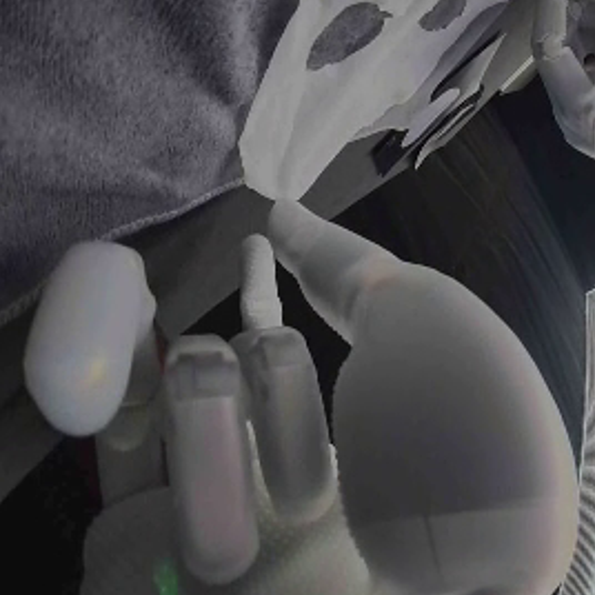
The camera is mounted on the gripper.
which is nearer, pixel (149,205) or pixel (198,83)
pixel (198,83)
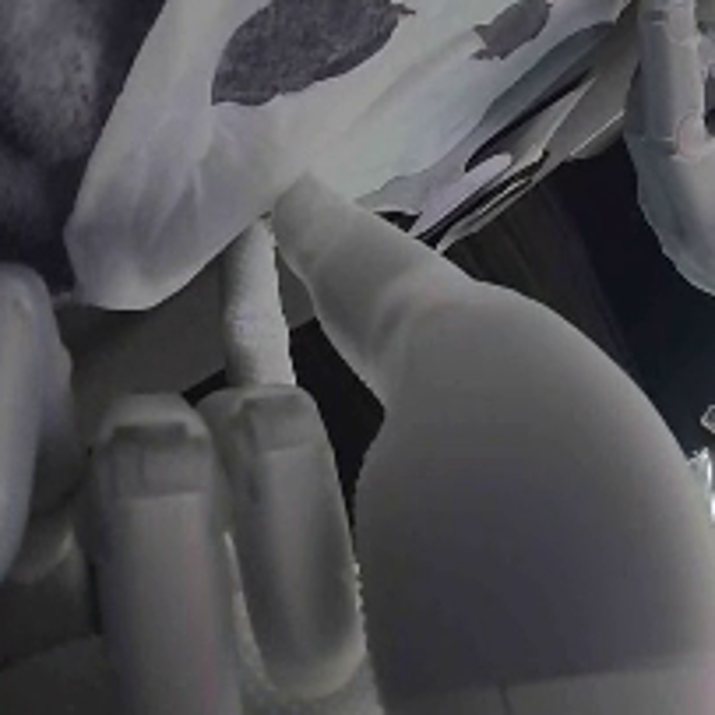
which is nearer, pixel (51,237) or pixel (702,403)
pixel (51,237)
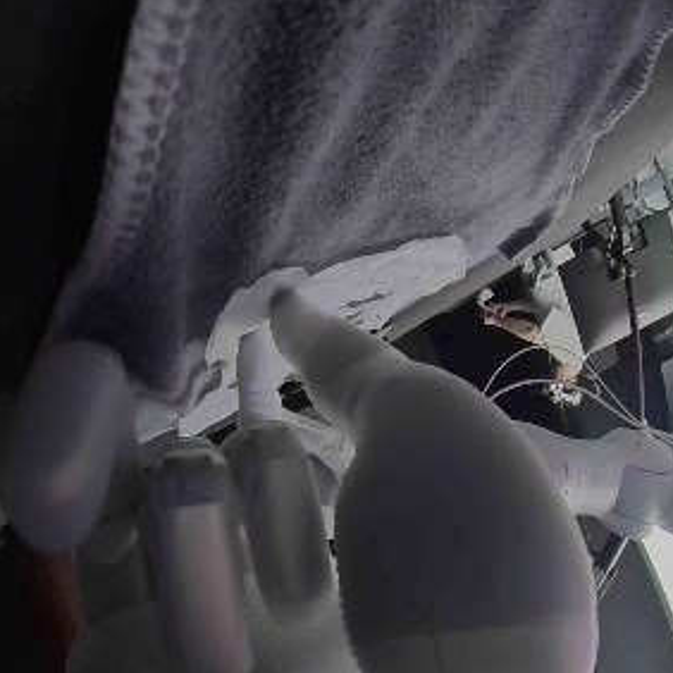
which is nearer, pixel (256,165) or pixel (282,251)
pixel (256,165)
